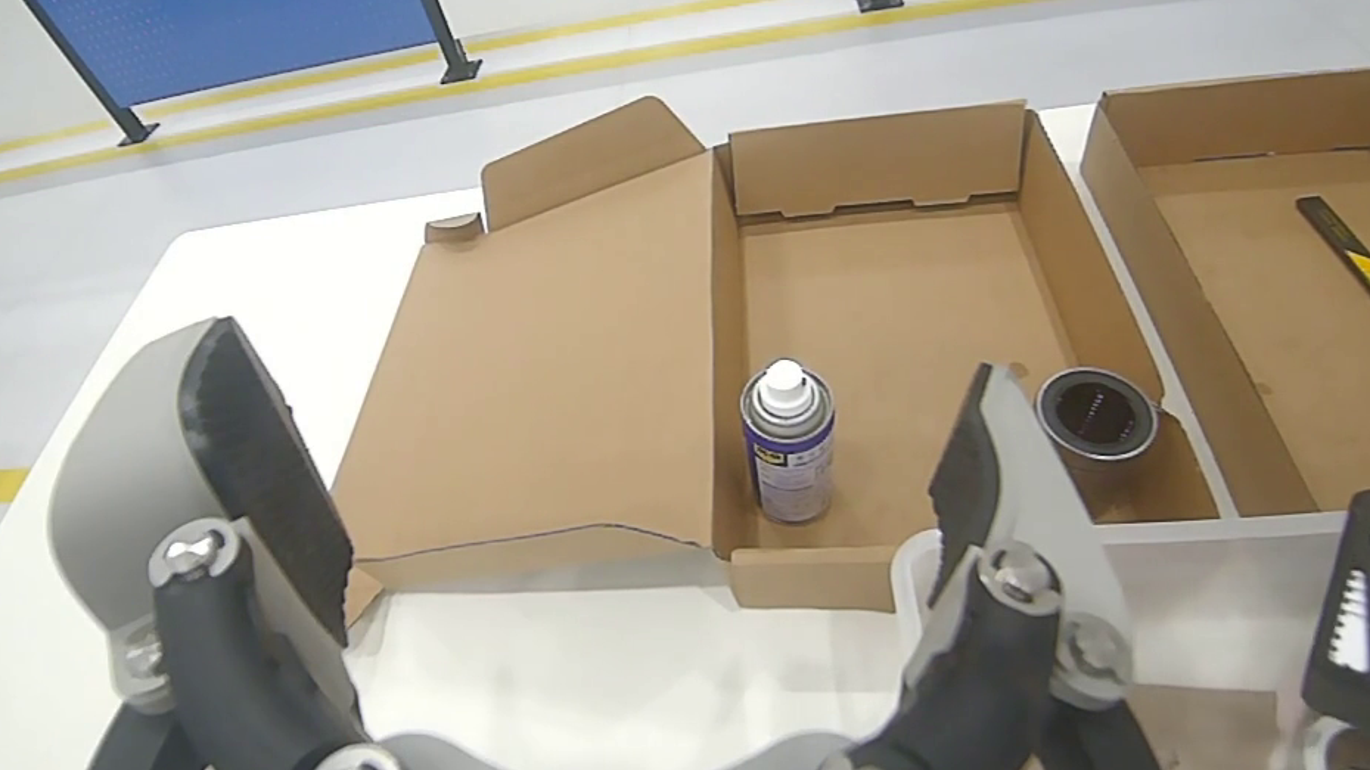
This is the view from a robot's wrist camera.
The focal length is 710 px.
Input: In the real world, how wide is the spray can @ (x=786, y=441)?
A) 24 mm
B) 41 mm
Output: B
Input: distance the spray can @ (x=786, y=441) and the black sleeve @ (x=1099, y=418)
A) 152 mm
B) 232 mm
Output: A
